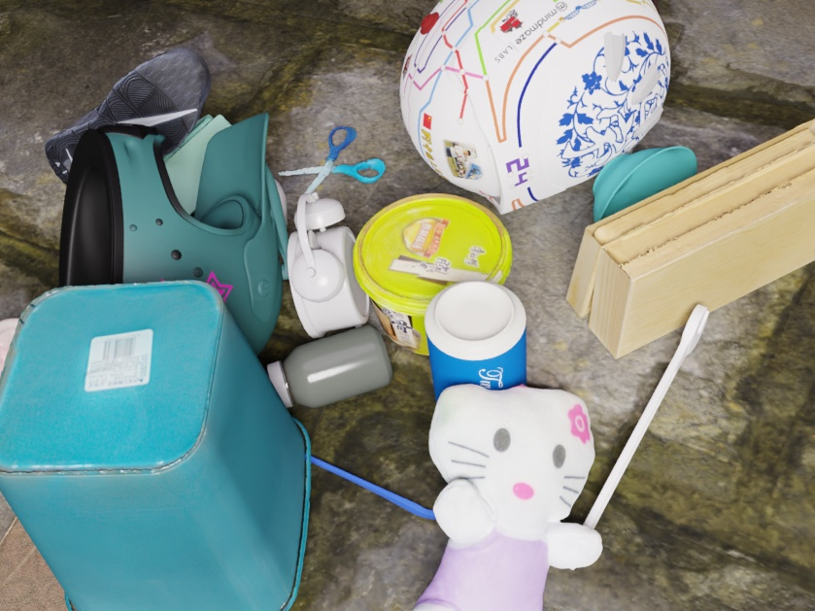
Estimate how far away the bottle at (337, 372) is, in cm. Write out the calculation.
Edge pixels: (273, 387), (387, 352)
Physical size across the view ~ 11.0 cm
Apparent size = sqrt((387 - 273)**2 + (387 - 352)**2) = 119 px
Focal length ~ 890 px
Depth = focal length * physical size / apparent size = 890 * 11.0 / 119 = 82.3 cm
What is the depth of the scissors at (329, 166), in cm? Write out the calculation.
Edge pixels: (284, 176), (347, 126)
Physical size across the view ~ 9.4 cm
Apparent size = sqrt((347 - 284)**2 + (176 - 126)**2) = 80 px
Depth = focal length * physical size / apparent size = 890 * 9.4 / 80 = 104.6 cm
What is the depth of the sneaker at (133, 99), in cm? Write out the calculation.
Edge pixels: (62, 181), (204, 61)
Physical size across the view ~ 22.2 cm
Apparent size = sqrt((204 - 62)**2 + (181 - 61)**2) = 186 px
Depth = focal length * physical size / apparent size = 890 * 22.2 / 186 = 106.2 cm
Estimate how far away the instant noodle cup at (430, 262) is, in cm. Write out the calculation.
Edge pixels: (380, 326), (498, 217)
Physical size across the view ~ 15.3 cm
Apparent size = sqrt((498 - 380)**2 + (326 - 217)**2) = 161 px
Depth = focal length * physical size / apparent size = 890 * 15.3 / 161 = 84.6 cm
